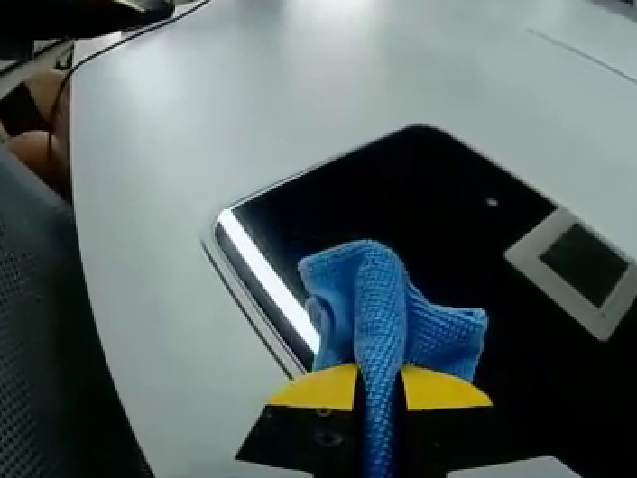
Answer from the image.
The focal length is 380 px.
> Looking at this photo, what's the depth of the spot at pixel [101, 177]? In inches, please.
8.9in.
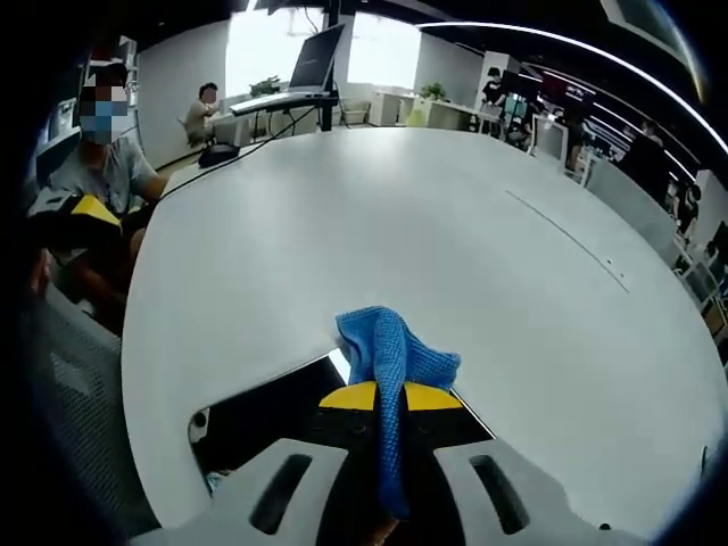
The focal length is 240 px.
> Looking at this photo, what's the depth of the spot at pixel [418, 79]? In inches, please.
141.2in.
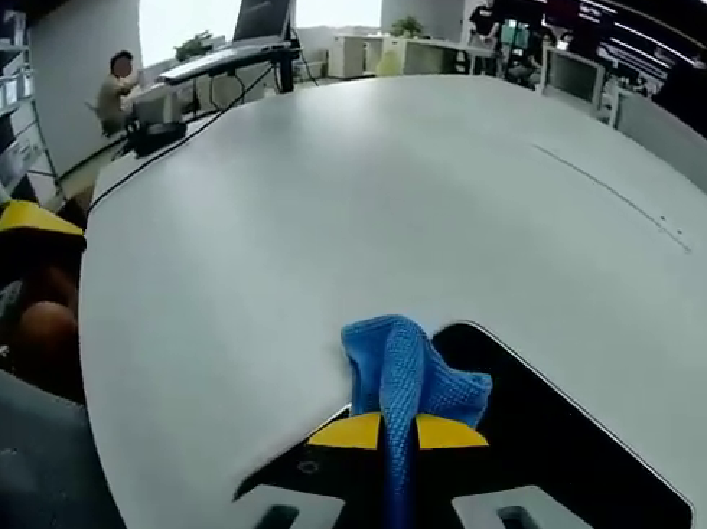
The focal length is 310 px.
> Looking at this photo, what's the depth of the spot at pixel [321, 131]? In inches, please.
14.8in.
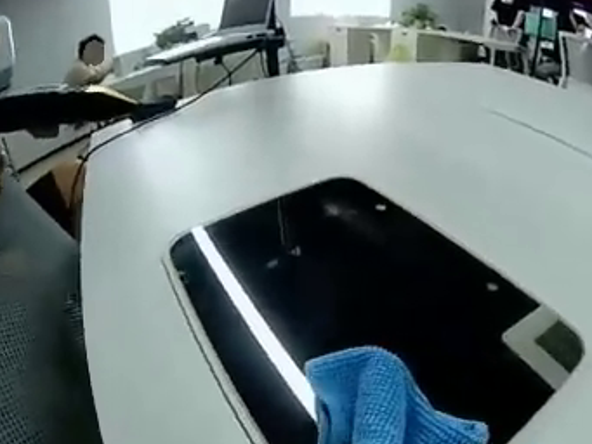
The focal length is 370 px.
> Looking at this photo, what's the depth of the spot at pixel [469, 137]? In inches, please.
15.7in.
